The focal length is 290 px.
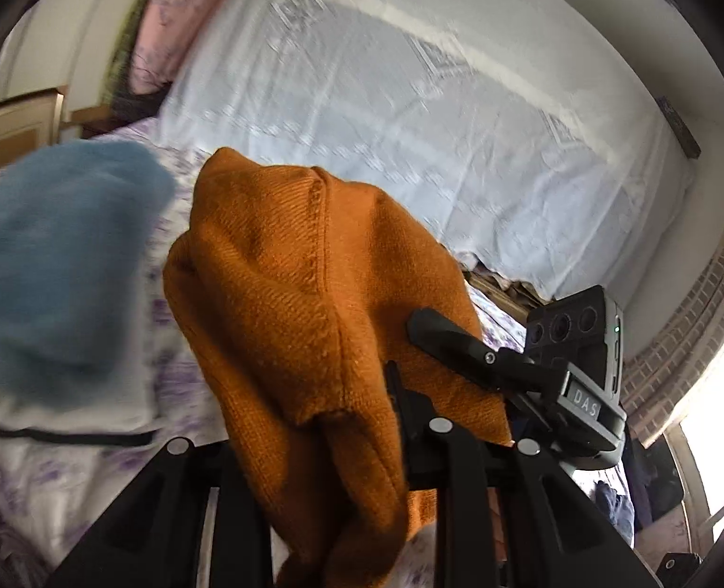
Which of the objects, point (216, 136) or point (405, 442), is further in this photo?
point (216, 136)

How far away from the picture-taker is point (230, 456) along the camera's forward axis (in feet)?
0.207

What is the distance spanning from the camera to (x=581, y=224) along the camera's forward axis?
0.746 meters

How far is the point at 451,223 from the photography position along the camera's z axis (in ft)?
2.871

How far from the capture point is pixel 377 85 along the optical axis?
26.44 inches

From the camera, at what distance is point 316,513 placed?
0.197 feet

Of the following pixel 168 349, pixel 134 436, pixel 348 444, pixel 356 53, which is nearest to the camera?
pixel 348 444

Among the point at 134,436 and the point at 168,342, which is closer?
the point at 134,436

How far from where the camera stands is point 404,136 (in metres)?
0.752

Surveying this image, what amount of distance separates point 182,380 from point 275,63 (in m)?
0.861

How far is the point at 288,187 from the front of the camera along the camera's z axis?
10.7 centimetres

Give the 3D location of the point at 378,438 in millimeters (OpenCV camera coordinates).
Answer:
(4, 36, 66)

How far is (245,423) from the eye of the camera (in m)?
0.064

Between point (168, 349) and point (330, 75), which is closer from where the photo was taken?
point (168, 349)

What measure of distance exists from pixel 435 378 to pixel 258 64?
93.7cm

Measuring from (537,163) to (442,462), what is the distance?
95.5 cm

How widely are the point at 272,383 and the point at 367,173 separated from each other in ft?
2.766

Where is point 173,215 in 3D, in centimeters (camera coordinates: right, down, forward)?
(-32.7, -14.0, 41.8)

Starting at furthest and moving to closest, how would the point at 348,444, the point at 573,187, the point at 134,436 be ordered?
the point at 573,187 → the point at 134,436 → the point at 348,444

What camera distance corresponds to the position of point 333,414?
0.225ft

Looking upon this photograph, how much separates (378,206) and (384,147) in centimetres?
73.0

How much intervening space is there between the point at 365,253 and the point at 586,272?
104.5cm

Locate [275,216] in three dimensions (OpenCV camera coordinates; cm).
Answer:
(-3.1, -2.8, 9.8)
